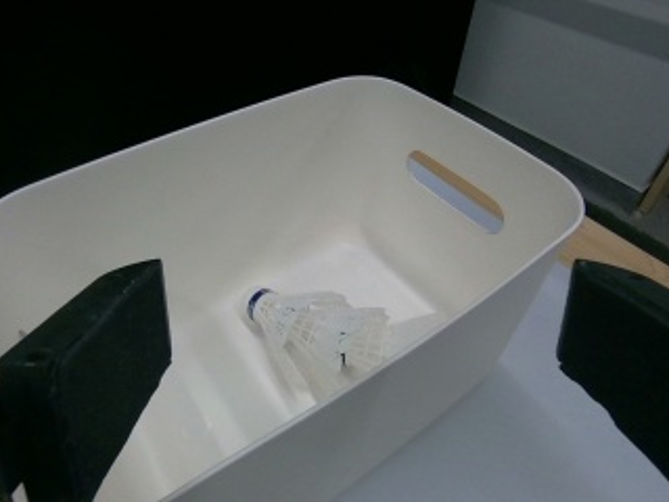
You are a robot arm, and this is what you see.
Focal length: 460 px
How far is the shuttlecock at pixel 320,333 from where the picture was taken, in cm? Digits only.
28.9

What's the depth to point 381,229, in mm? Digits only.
369

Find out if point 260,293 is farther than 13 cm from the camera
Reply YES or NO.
YES

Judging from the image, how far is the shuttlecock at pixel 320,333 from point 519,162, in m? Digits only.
0.154

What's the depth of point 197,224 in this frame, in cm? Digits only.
29.9

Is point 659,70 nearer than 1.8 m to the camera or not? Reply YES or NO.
YES

